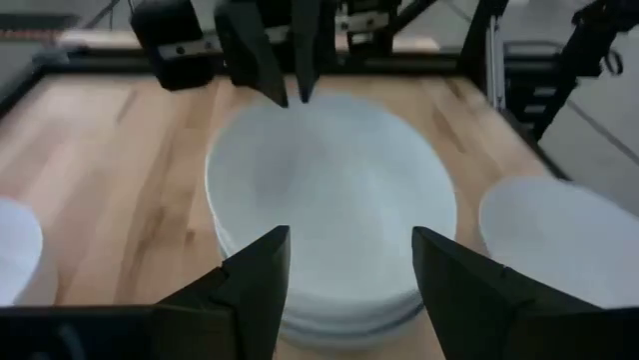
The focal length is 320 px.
Tell me whether the white bowl at (25, 289) is left or right of the end effector.
Answer: left
How far in front of the tool tip does the white bowl at (25, 289) sit along the approach axis, ignoring sideways offset (inches)?
Answer: 3.3 inches
